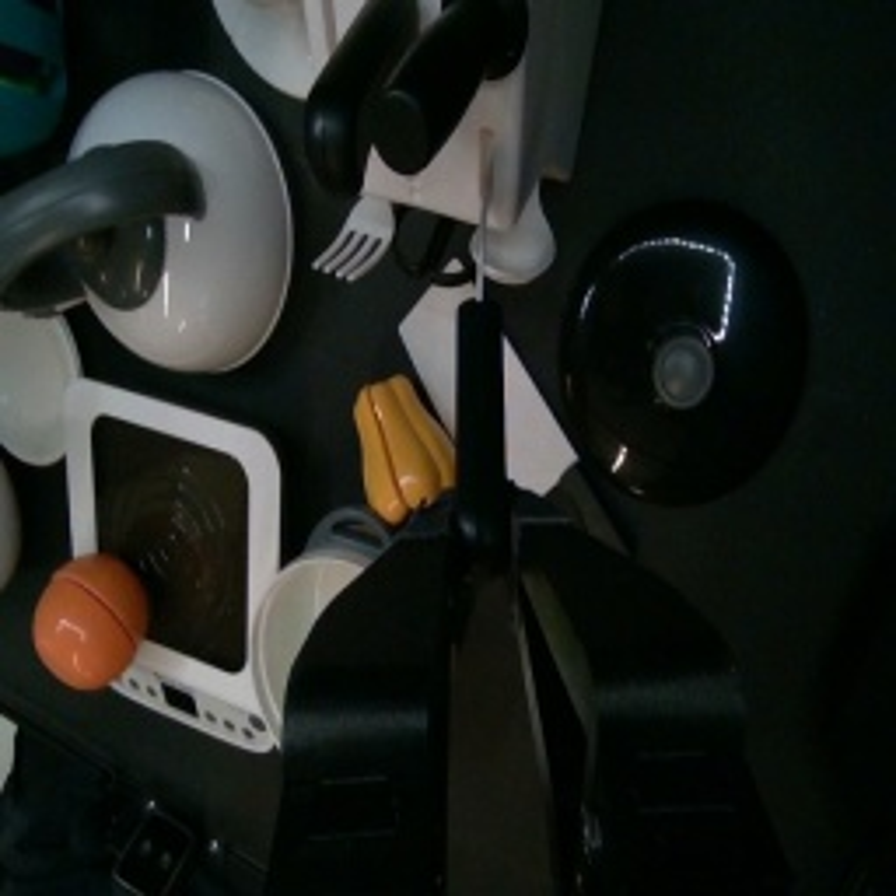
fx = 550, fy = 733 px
the black disc physical width	0.108m
